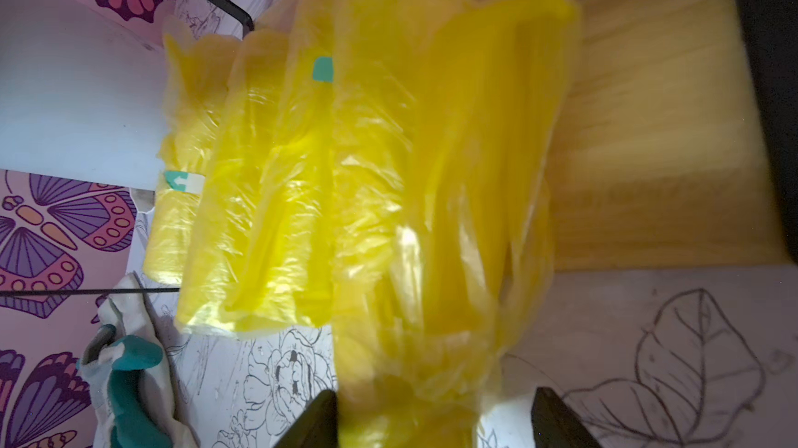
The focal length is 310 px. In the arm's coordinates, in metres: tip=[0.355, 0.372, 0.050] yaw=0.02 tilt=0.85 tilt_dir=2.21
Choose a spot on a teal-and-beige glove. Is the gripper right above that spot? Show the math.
Teal-and-beige glove: at (134, 392)
Spot straight below the gripper: (436, 409)
Offset right in the image ≈ -0.324 m
Offset up in the image ≈ -0.047 m, ignoring height (the point only appears above the landing spot because of the viewpoint)
Image right, in the arm's axes = (cos(yaw), sin(yaw)) = (cos(0.02), sin(0.02)) = (1.000, 0.020)
Image up, in the arm's axes = (-sin(yaw), cos(yaw)) = (-0.020, 1.000)
Move = offset right × image right + offset up × image up = -0.324 × (1.000, 0.020) + (-0.047) × (-0.020, 1.000) = (-0.323, -0.053) m
Goal = tip + move = (0.355, 0.372) + (-0.323, -0.053) = (0.032, 0.319) m
Length of the move = √((-0.323)² + (-0.053)²) = 0.327 m
Lined up (within 0.02 m)? 0.327 ≥ 0.02, so no
